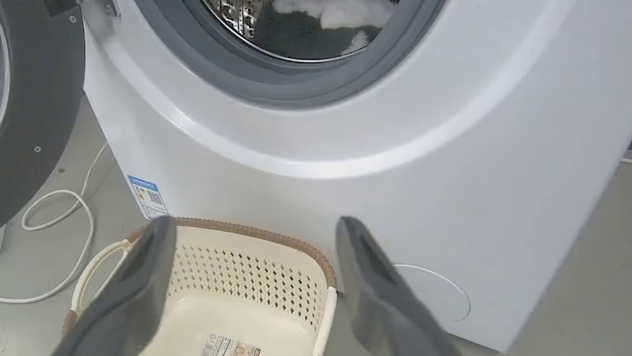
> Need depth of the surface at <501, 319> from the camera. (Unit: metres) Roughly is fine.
~0.48 m
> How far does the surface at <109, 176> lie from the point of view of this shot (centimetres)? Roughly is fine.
~89 cm
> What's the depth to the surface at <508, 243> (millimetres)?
~406 mm
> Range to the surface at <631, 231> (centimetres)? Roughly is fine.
~70 cm
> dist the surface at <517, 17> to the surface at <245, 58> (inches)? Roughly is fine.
~11 in
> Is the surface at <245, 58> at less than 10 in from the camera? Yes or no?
no
